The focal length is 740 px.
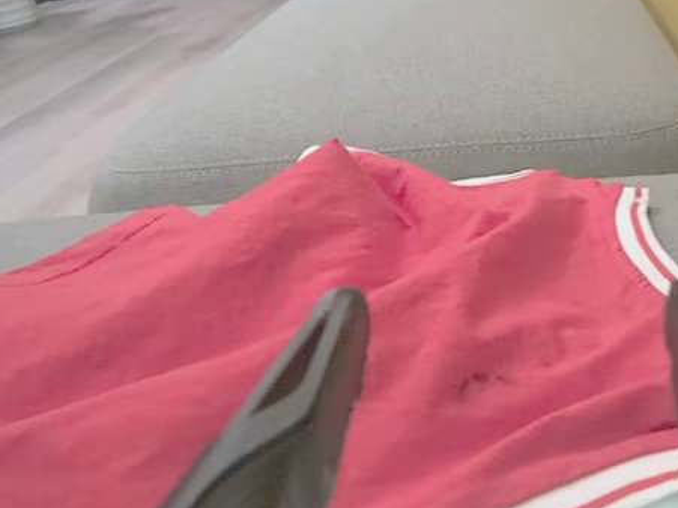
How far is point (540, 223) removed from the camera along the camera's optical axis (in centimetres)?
30.5

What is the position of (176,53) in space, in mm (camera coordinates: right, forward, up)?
(-520, 2619, 665)

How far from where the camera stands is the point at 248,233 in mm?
316

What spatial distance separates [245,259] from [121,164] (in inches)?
16.20

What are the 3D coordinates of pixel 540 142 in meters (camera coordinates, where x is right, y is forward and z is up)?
(0.158, 0.572, 0.090)

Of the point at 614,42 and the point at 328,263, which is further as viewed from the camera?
the point at 614,42

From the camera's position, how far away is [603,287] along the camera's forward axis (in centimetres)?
28.3

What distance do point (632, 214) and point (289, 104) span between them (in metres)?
0.41

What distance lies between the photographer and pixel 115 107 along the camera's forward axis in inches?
84.43

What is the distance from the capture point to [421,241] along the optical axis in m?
0.33

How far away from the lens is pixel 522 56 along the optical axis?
2.206ft

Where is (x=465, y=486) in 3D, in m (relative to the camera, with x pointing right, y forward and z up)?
(0.035, 0.205, -0.065)

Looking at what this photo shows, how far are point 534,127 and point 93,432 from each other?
0.43 meters

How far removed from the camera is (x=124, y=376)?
0.29m

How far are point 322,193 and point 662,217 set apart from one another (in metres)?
0.16

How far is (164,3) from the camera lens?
140.67 inches

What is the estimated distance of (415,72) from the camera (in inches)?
26.69

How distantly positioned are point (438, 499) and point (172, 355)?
126mm

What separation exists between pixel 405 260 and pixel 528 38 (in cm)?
47.9
